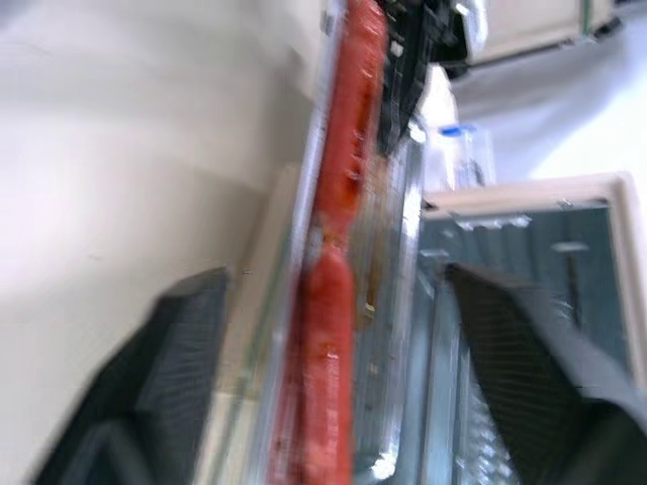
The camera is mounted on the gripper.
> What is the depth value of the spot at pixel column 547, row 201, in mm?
About 309 mm.
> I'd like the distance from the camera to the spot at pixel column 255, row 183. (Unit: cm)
24.4 cm.
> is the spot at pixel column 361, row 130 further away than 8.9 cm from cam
yes
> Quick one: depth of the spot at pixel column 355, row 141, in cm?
The camera is 14.5 cm from the spot at pixel column 355, row 141.
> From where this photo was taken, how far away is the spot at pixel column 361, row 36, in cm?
Somewhere near 15.4 cm.
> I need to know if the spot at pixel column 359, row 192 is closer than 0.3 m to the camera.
yes
